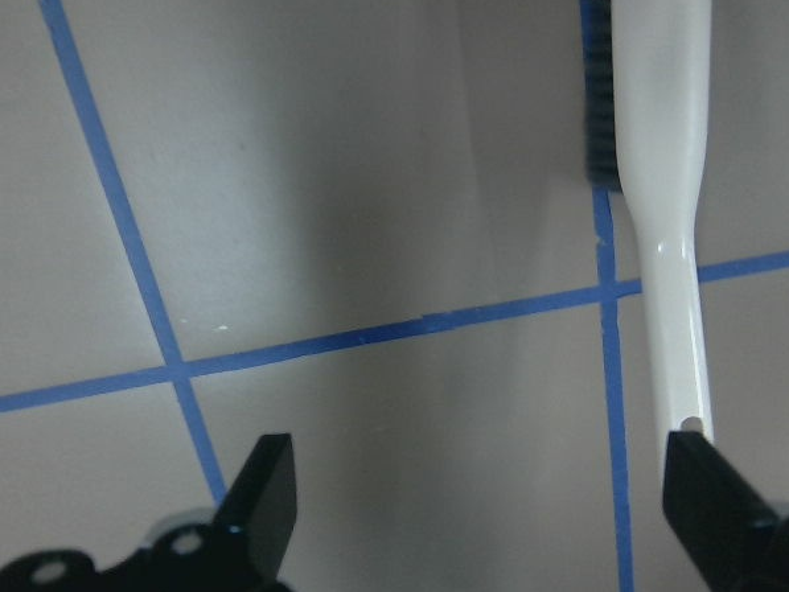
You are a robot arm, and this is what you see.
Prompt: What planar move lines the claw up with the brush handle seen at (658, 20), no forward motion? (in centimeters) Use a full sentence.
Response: The horizontal and vertical correction to target the brush handle seen at (658, 20) is 7.3 cm to the right and 12.7 cm up.

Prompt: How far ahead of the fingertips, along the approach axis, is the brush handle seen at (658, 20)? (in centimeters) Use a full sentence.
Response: Along the gripper's pointing direction, the brush handle seen at (658, 20) lies ahead of the fingertips by 10.7 cm.

